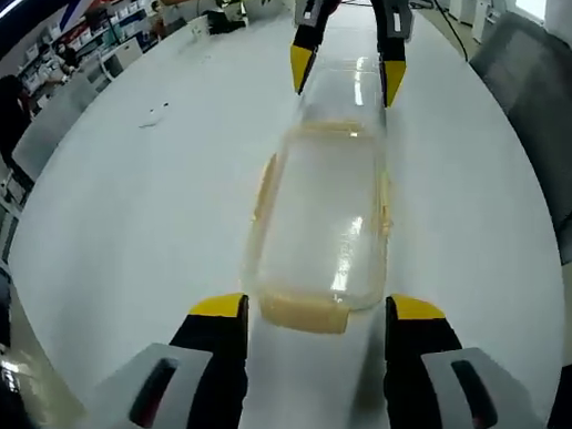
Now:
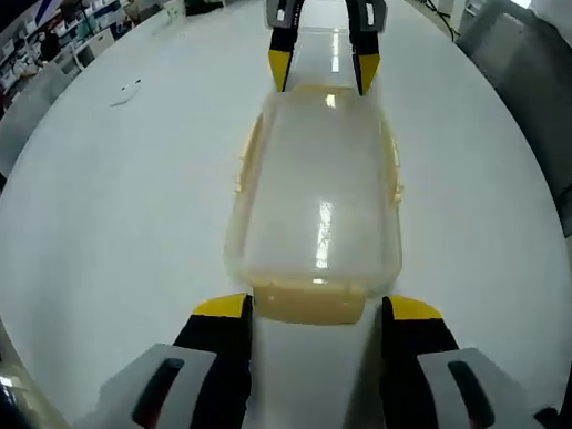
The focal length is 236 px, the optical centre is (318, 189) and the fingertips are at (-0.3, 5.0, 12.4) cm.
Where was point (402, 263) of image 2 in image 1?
[386, 287]
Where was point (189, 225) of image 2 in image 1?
[212, 245]
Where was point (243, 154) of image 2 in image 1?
[257, 192]
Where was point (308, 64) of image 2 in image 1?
[328, 96]
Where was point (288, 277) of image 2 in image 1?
[290, 293]
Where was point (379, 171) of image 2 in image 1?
[375, 206]
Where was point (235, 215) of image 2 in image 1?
[251, 240]
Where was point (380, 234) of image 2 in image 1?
[371, 261]
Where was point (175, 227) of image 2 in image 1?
[200, 246]
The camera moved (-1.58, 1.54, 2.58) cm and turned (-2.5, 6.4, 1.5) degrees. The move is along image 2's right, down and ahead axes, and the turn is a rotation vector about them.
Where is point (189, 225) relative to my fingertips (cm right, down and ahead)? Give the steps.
Match in image 1: (212, 245)
Lens distortion: too large to triangulate
Estimated depth ≈ 15.5 cm
Right of the camera ≈ -9.7 cm
Down from the camera ≈ 2.7 cm
From the fingertips = (right, down, depth) - fingertips = (-9.7, 2.7, 15.5) - (-0.3, 5.0, 12.4) = (-9.4, -2.3, 3.1) cm
Is that point where the fingertips would close? no
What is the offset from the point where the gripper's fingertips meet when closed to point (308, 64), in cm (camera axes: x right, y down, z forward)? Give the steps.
Match in image 1: (328, 96)
Lens distortion: too large to triangulate
Estimated depth ≈ 26.9 cm
Right of the camera ≈ -1.3 cm
Down from the camera ≈ -15.8 cm
From the fingertips = (right, down, depth) - fingertips = (-1.3, -15.8, 26.9) - (-0.3, 5.0, 12.4) = (-1.0, -20.8, 14.5) cm
Is that point where the fingertips would close? no
